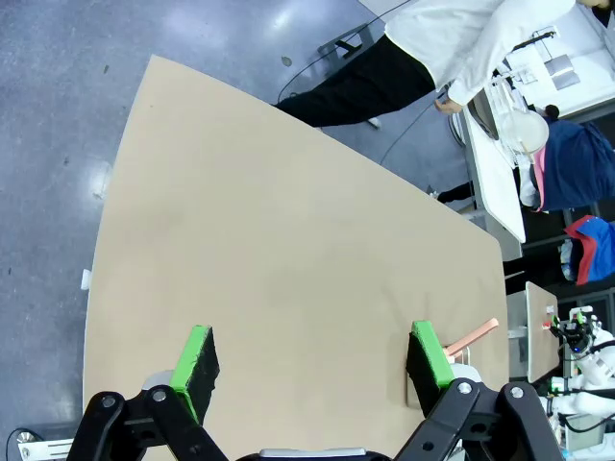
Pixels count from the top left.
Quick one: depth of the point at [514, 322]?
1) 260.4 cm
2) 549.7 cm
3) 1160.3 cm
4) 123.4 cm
1
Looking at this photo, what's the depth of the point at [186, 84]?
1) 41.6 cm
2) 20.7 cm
1
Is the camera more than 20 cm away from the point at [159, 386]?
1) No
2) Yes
1
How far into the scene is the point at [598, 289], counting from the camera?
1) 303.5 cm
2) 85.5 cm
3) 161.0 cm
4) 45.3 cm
1
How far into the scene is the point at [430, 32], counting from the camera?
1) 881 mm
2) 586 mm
1
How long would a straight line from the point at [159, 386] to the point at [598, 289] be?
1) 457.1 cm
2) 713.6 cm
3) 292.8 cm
1
